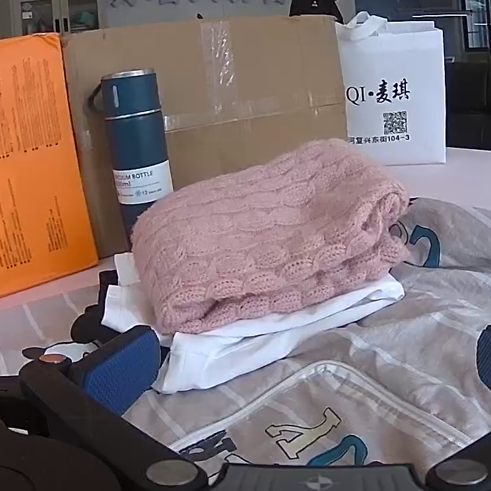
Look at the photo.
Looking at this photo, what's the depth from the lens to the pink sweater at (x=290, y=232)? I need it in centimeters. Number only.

37.2

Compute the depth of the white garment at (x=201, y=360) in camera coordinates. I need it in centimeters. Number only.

31.2

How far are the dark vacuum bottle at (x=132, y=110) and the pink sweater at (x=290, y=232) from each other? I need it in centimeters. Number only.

24.7

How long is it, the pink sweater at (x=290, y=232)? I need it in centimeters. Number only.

20.8

